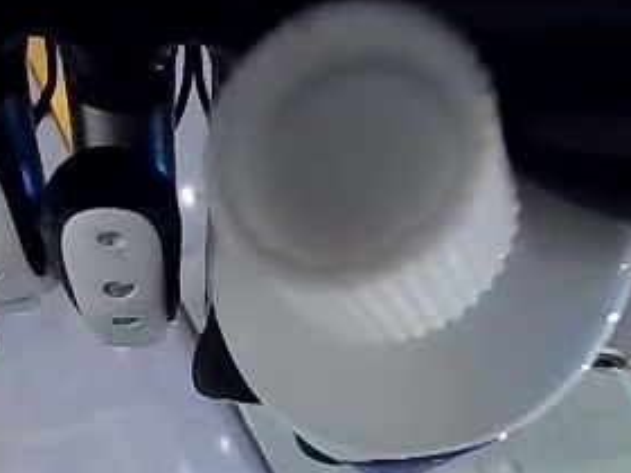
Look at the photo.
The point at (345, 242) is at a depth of 6 centimetres.
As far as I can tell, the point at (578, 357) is 7 centimetres from the camera.
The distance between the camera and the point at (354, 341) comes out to 8 centimetres.
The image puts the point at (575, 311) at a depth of 7 centimetres.
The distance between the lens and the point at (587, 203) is 6 centimetres.
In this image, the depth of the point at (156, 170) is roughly 11 centimetres.
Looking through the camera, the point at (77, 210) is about 10 centimetres away.
